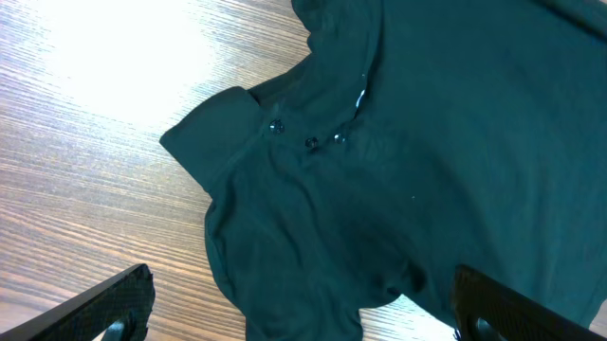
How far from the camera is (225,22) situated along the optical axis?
0.943 ft

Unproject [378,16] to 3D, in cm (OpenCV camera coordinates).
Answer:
(7.1, -14.9, 29.4)

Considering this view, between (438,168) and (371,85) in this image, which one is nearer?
(371,85)

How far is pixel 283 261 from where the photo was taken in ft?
1.109

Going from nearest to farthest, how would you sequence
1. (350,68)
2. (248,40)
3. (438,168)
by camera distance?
(350,68) < (248,40) < (438,168)

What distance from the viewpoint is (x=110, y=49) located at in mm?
283

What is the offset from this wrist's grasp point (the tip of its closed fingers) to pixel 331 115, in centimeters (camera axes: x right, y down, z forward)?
(2.5, -8.4, 18.0)

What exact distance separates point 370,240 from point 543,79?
0.257m

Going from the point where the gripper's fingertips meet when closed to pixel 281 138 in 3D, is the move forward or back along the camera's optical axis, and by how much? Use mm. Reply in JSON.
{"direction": "forward", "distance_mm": 181}

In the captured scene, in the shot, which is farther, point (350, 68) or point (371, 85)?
point (371, 85)

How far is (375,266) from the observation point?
0.351 m

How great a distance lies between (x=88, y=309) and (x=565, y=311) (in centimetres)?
54.3

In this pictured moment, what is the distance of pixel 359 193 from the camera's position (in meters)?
0.335

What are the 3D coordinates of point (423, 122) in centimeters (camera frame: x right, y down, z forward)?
(12.6, -5.1, 32.4)

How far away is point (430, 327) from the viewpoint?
38.9cm

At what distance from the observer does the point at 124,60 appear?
28.6 cm

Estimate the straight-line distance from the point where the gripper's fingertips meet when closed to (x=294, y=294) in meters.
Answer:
0.274

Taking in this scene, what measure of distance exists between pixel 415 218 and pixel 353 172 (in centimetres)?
9.4

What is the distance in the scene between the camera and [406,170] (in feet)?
1.099

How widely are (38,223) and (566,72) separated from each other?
580 mm

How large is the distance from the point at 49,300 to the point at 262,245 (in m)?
0.241

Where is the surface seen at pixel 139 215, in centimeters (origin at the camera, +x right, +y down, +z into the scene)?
(-17.3, 4.7, 32.1)

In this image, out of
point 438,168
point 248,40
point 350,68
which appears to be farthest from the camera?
point 438,168

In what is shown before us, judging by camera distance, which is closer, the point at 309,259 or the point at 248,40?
the point at 248,40

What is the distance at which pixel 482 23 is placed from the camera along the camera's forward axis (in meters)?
0.308

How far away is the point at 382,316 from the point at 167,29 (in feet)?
1.298

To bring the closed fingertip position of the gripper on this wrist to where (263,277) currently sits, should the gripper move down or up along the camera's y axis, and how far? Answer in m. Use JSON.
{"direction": "down", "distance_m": 0.083}
